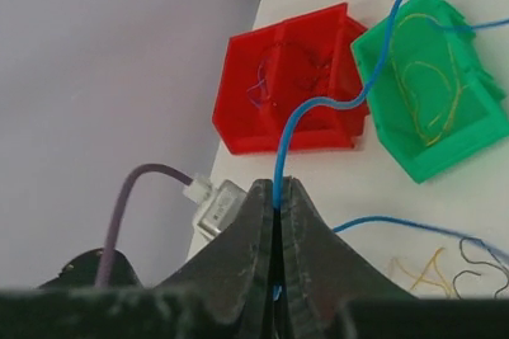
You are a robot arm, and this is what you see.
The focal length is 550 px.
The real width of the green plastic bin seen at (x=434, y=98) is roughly 12.5 cm.
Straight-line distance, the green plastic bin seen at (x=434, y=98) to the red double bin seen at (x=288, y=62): 22.1 cm.
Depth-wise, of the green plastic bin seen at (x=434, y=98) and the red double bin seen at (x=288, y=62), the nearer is the green plastic bin.
